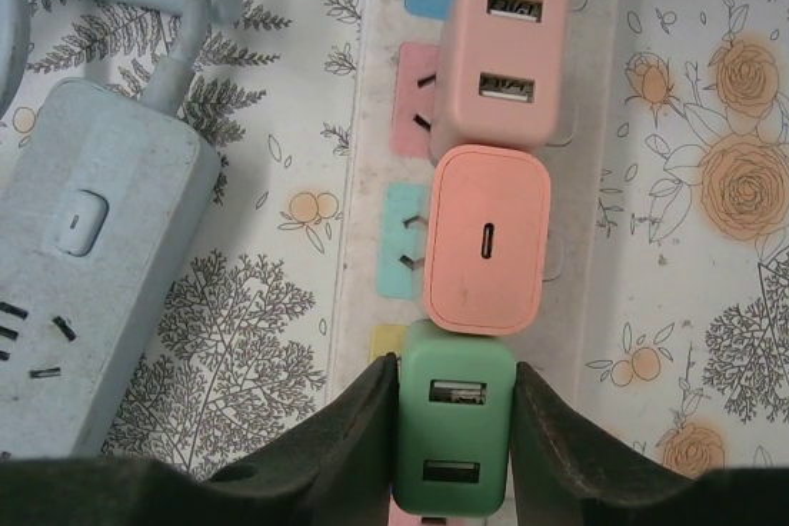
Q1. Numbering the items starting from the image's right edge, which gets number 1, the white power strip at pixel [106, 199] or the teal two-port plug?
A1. the teal two-port plug

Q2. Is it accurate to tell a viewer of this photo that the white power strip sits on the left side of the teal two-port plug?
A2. yes

